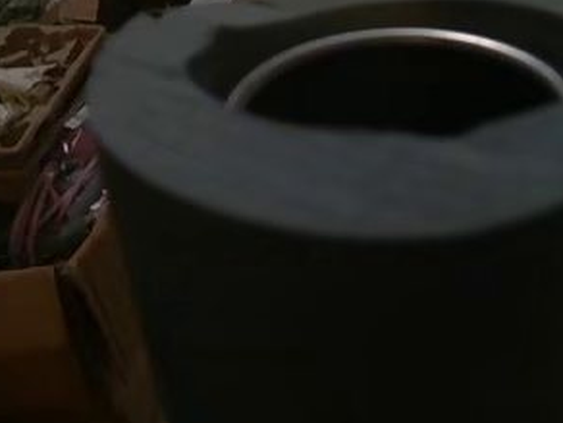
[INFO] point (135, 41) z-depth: 0.076 m
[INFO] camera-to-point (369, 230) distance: 0.053 m
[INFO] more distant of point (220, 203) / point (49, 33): point (49, 33)
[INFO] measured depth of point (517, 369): 0.058 m
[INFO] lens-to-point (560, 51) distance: 0.074 m
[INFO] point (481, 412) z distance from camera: 0.060 m
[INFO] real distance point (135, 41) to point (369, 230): 0.036 m
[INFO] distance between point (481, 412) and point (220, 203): 0.025 m
